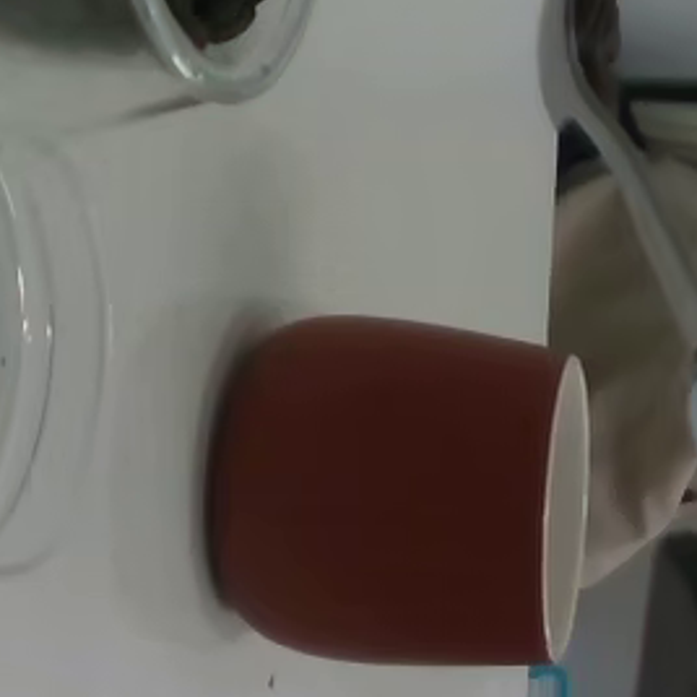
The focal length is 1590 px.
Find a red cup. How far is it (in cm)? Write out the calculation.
Position in the image: (396, 464)
Edge pixels: (385, 663), (409, 323)
Apparent span = √((409 - 385)² + (663 - 323)²) = 341 px
Real span ≈ 8.9 cm
Distance = focal length × real span / apparent span = 1590 × 8.9 / 341 = 41.5 cm
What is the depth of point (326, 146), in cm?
50.9
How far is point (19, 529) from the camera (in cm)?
32.0
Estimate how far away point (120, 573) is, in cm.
36.8
